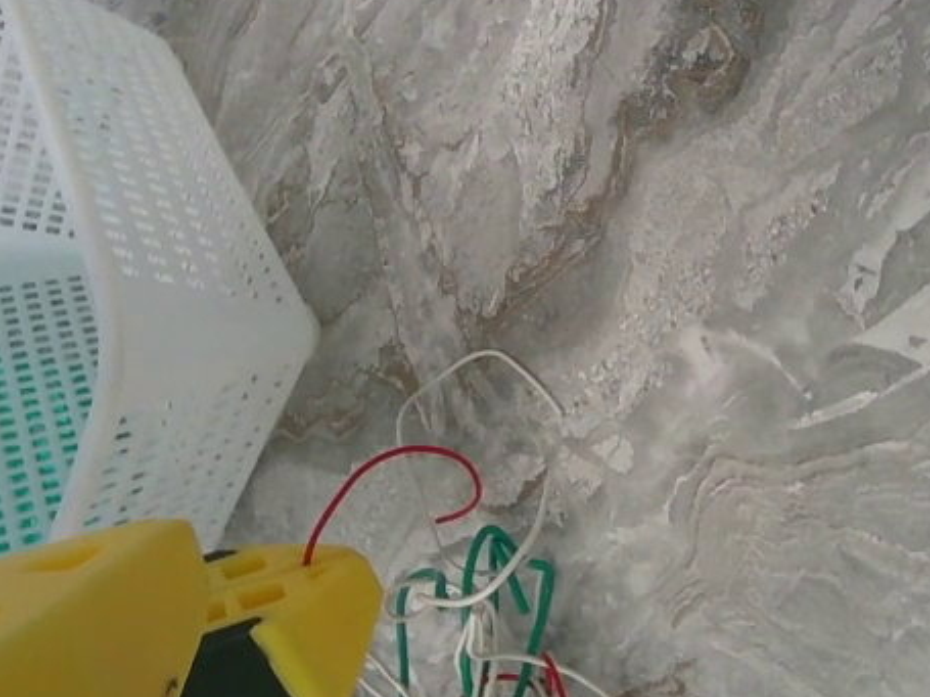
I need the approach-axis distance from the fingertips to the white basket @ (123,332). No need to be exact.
About 17 cm
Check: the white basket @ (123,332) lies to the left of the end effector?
Yes
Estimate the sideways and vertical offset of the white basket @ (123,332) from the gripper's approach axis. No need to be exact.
Left: 16 cm / down: 7 cm
